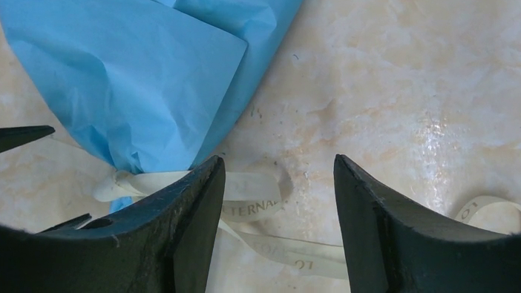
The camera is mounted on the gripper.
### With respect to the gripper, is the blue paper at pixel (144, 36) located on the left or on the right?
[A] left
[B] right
[A]

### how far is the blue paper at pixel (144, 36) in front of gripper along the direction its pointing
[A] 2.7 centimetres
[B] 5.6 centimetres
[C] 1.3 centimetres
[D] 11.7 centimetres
[D]

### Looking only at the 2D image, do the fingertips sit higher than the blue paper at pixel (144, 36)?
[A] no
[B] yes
[A]

